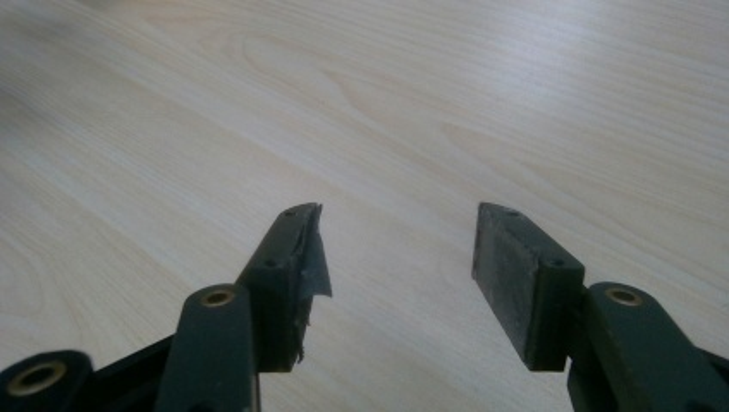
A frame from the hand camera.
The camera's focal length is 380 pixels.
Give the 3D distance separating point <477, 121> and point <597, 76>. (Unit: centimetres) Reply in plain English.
That's roughly 8.1cm.
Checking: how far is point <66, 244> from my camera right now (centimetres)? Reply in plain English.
Its depth is about 19.4cm.
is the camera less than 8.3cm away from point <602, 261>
No.
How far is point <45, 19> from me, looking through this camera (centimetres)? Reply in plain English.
It's roughly 29.3cm from the lens.
